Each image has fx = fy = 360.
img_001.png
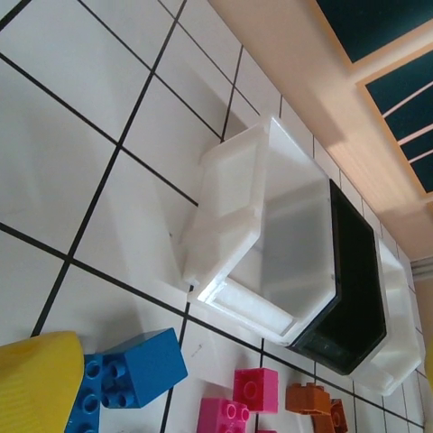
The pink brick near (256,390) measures 3.7 centimeters across.
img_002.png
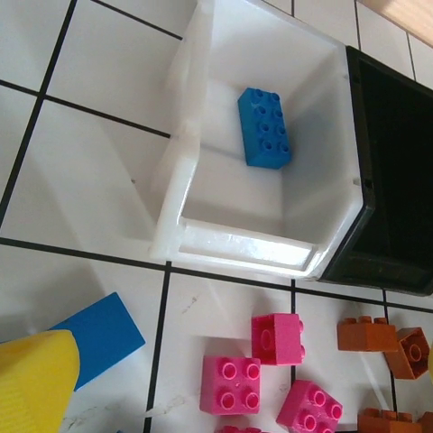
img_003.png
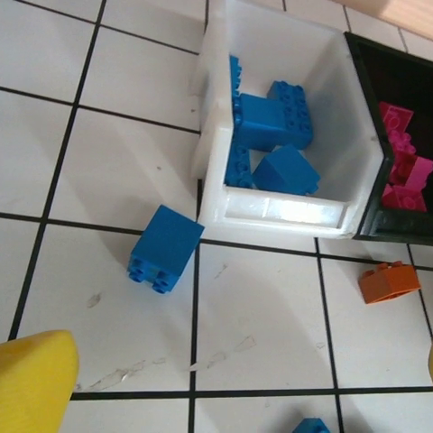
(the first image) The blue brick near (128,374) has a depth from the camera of 19.3 centimeters.
